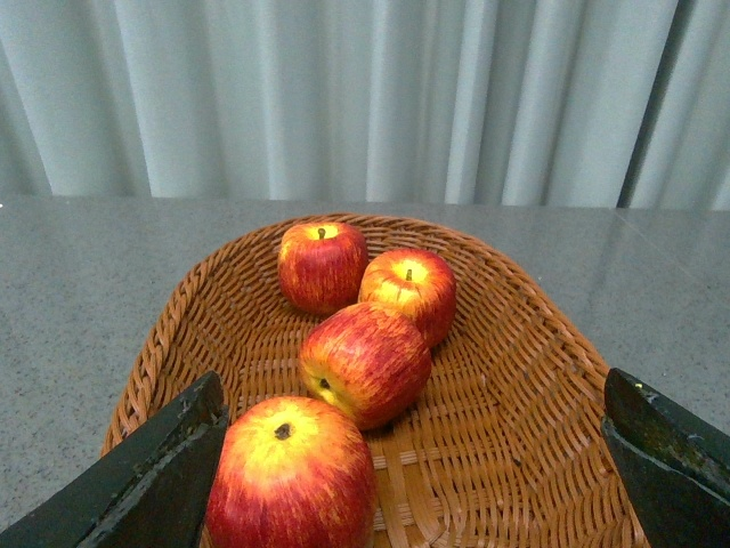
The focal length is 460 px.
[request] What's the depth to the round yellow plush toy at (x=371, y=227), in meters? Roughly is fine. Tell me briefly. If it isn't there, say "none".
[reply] none
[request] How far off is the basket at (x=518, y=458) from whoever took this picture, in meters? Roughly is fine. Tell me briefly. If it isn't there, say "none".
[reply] Approximately 0.25 metres.
